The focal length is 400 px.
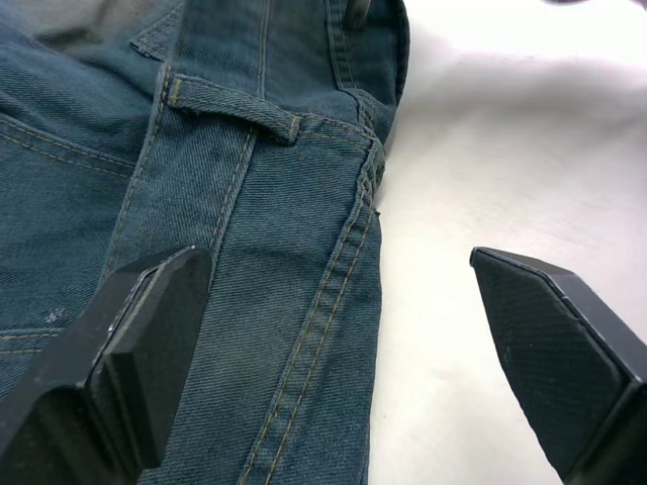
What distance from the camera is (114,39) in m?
0.172

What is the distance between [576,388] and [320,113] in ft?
0.470

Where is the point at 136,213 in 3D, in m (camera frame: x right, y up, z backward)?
(-0.064, 0.010, -0.136)

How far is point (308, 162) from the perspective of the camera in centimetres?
16.2

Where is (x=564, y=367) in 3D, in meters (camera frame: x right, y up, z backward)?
(0.042, -0.022, -0.067)

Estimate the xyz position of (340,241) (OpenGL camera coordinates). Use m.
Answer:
(0.007, 0.000, -0.152)

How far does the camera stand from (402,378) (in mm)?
157

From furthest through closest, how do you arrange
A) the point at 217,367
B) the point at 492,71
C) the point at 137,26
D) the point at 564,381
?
the point at 492,71
the point at 137,26
the point at 217,367
the point at 564,381

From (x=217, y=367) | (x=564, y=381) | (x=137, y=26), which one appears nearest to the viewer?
(x=564, y=381)

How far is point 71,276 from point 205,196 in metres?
0.055

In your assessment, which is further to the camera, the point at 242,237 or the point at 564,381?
the point at 242,237

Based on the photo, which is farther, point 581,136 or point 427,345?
point 581,136

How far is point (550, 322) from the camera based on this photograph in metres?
0.070

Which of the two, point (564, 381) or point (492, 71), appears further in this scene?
point (492, 71)

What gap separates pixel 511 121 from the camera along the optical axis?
232mm

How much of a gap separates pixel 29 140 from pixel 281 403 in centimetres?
13.4

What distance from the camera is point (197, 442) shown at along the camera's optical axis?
123 mm

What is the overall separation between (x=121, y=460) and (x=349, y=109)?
0.530 ft

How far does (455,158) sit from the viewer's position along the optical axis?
0.722 ft

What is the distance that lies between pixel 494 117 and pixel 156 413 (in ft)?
0.775

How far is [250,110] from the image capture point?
15.4 cm

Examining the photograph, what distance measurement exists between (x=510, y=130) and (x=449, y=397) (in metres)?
0.160

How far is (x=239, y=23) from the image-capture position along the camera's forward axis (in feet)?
0.564
